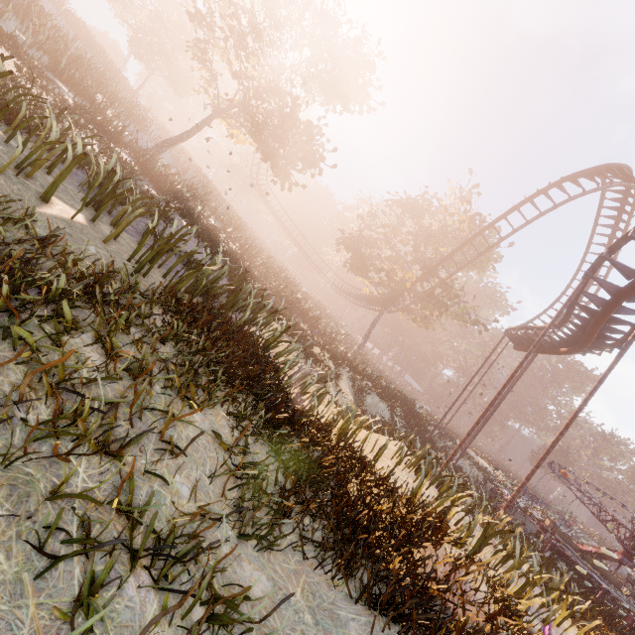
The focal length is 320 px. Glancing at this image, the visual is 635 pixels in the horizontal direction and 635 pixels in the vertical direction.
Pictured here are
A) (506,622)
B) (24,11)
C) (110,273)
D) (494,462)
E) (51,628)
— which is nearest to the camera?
(51,628)

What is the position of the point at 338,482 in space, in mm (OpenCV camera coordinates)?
(387, 3000, 5766)

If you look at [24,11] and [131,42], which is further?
[131,42]

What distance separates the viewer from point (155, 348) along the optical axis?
3.56 m

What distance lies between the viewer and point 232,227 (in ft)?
108

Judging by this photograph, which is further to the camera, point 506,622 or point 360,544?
point 506,622

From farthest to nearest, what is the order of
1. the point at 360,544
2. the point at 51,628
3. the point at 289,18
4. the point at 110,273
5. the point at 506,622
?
the point at 289,18
the point at 506,622
the point at 110,273
the point at 360,544
the point at 51,628

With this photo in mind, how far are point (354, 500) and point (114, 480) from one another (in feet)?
12.2

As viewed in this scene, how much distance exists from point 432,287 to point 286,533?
2641 centimetres

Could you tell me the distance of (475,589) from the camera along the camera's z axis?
16.1 feet

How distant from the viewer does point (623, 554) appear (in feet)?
55.8

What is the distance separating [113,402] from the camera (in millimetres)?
2439

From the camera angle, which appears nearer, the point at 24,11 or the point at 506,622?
the point at 506,622

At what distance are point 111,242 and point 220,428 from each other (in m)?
4.05

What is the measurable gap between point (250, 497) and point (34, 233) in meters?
3.90

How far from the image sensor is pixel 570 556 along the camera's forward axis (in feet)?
47.6

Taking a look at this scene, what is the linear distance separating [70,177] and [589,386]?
86303 mm

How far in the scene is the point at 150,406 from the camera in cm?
289

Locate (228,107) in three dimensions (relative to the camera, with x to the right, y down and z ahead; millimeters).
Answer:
(-5607, -13250, 20047)

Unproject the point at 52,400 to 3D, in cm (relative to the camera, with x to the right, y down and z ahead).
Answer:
(-175, 55, 210)

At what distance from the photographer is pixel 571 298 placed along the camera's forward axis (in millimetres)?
11570

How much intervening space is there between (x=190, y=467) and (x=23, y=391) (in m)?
1.49

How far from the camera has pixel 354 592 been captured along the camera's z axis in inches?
139
